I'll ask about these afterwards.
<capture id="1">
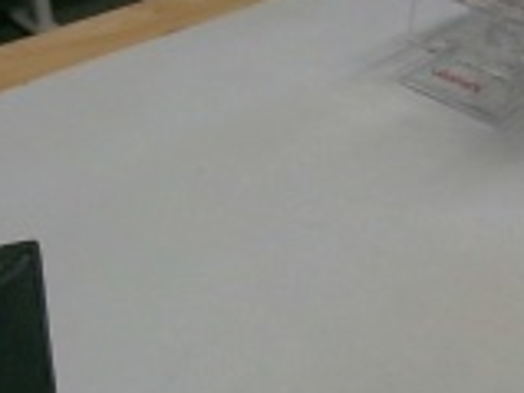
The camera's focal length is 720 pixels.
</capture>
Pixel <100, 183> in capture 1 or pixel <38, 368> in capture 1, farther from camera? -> Pixel <100, 183> in capture 1
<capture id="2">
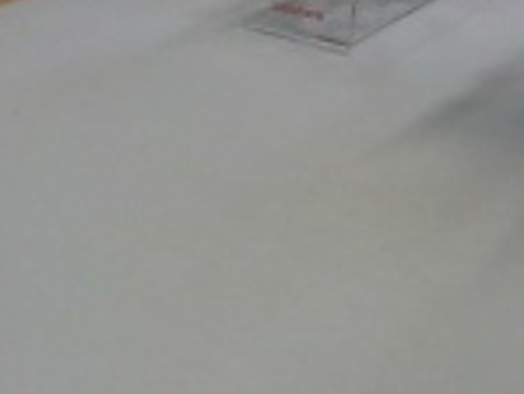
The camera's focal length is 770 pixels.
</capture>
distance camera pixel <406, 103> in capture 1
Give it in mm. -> 475 mm
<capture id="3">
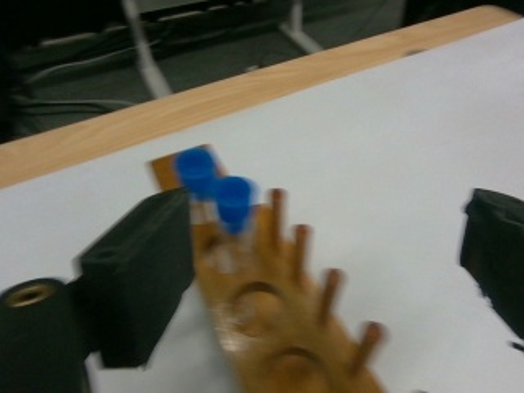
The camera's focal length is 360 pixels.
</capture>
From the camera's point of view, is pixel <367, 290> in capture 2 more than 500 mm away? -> No
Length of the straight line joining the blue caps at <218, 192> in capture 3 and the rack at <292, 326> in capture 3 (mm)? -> 108 mm
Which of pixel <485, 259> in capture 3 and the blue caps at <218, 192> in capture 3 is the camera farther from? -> The blue caps at <218, 192> in capture 3
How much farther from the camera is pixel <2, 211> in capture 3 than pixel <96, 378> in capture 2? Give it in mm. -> 69 mm
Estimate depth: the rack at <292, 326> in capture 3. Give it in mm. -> 205 mm
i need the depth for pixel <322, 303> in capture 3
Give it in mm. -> 184 mm
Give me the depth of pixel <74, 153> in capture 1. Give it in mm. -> 417 mm
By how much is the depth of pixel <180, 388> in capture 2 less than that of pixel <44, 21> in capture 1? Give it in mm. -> 1675 mm
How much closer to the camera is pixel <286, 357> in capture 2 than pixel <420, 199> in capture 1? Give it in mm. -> 149 mm
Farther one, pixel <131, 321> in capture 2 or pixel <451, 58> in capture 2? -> Pixel <451, 58> in capture 2
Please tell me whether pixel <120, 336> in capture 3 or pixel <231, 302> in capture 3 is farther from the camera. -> Pixel <231, 302> in capture 3
